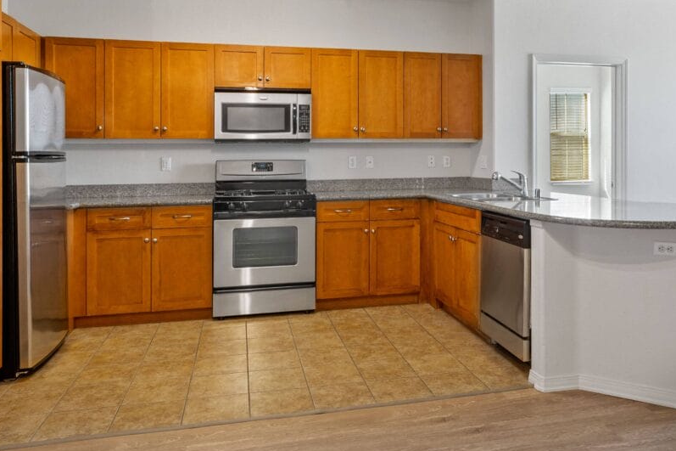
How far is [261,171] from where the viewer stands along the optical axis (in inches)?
212

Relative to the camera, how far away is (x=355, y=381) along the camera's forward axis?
11.1 ft

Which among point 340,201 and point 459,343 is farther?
point 340,201

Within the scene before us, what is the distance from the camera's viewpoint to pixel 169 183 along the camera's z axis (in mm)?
5469

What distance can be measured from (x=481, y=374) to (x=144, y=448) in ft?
5.74

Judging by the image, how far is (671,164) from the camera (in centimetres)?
570

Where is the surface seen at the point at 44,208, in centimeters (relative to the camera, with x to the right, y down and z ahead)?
(-165, -9, 383)

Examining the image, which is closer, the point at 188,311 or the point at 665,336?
the point at 665,336

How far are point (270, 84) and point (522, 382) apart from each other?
125 inches

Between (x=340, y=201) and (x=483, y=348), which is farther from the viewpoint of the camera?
(x=340, y=201)

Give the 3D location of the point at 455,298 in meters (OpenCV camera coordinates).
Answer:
(0.87, 0.53, 4.57)

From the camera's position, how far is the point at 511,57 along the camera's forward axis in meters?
5.28

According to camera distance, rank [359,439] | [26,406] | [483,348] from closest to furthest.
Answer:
1. [359,439]
2. [26,406]
3. [483,348]

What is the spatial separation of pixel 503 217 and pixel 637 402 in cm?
125

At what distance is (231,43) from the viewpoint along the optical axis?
541cm

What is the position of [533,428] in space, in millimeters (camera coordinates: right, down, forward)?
(844, 875, 2660)

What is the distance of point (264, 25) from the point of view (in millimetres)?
5479

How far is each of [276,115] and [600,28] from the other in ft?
9.69

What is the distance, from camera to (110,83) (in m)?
5.03

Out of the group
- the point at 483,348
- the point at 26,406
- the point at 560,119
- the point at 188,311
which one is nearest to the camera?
the point at 26,406

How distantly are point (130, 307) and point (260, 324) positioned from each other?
3.19 ft

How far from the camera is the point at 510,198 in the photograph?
4.37 meters

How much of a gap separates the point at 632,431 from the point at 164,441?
196 cm
